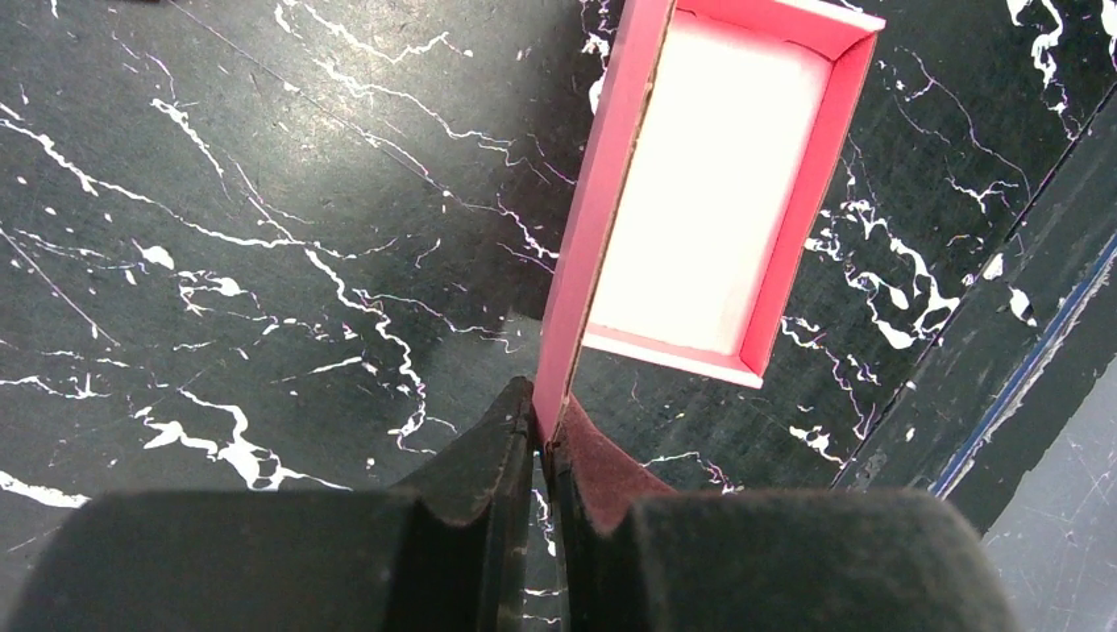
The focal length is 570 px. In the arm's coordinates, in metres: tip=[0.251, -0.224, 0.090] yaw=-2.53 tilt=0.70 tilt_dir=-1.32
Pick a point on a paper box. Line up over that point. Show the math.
Paper box: at (734, 78)
Going straight down, the gripper lands at: (487, 324)
Error right in the picture ≈ 0.086 m
Error up in the picture ≈ 0.088 m
Picture right, in the arm's axes = (cos(yaw), sin(yaw)) = (cos(-2.53), sin(-2.53)) = (-0.819, -0.574)
Picture up, in the arm's axes = (-sin(yaw), cos(yaw)) = (0.574, -0.819)
Move = error right * picture right + error up * picture up = 0.086 * (-0.819, -0.574) + 0.088 * (0.574, -0.819) = (-0.020, -0.121) m
Goal = tip + move = (0.251, -0.224) + (-0.020, -0.121) = (0.231, -0.345) m
Length of the move = sqrt((-0.020)^2 + (-0.121)^2) = 0.123 m
Lined up before moving (within 0.02 m)? 0.123 >= 0.02, so no
